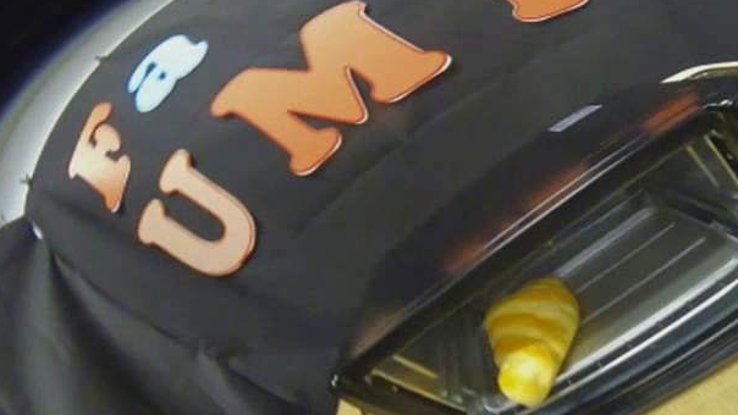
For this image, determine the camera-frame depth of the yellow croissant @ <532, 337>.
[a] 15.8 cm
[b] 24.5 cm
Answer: b
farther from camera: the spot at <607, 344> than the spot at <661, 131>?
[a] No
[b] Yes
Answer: b
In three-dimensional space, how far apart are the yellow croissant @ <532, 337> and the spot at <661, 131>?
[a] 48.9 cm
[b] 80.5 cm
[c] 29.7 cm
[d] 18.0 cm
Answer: d
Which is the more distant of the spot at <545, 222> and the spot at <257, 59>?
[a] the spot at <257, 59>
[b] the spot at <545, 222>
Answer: a
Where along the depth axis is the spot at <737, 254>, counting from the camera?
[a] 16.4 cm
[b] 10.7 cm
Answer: a
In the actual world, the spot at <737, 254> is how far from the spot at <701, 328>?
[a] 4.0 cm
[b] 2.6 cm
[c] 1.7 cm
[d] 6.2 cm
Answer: d
